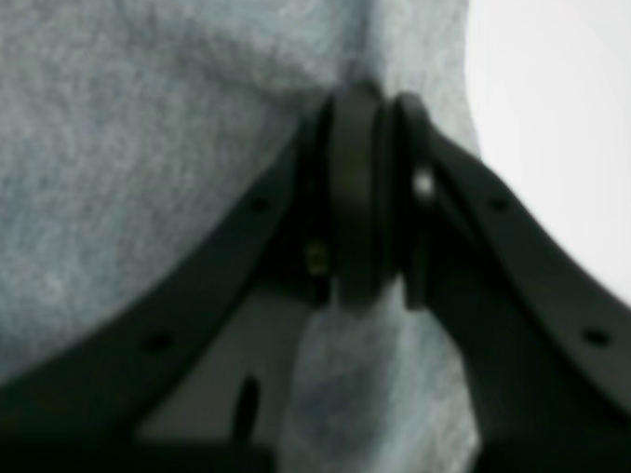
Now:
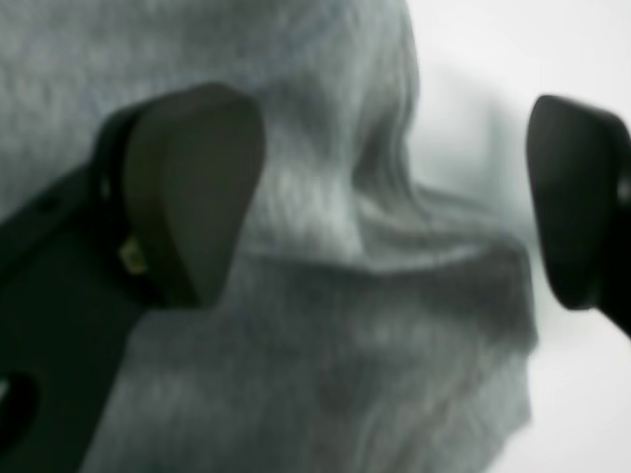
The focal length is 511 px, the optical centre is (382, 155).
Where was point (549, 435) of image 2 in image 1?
out of view
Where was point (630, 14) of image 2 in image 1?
[605, 146]
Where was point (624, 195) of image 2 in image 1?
on the gripper
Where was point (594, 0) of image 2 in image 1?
[572, 133]
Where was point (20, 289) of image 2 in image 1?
on the gripper
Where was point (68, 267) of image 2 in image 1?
on the gripper
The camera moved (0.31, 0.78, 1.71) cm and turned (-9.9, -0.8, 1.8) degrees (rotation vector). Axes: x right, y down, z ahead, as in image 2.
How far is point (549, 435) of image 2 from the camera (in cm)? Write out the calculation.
Same point in image 1: out of view, so can't triangulate
Depth by eye ≈ 16.6 cm
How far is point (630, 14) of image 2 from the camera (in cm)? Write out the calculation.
Same point in image 1: (605, 146)
Lens distortion: small
With the camera's turn undone = (605, 146) rotated by (9.9, 0.8, -1.8) degrees = (616, 49)
Disparity in y = 49 − 14 = 35 px
Pixels from centre = 49 − 155 = -106 px
Depth = (focal length × move down − pixels from centre × move ahead) ÷ disparity = (511 × 0.78 − (-106) × 1.71) ÷ 35 = (398.58 − (-181.26)) ÷ 35 = 579.84 ÷ 35 = 16.6 cm
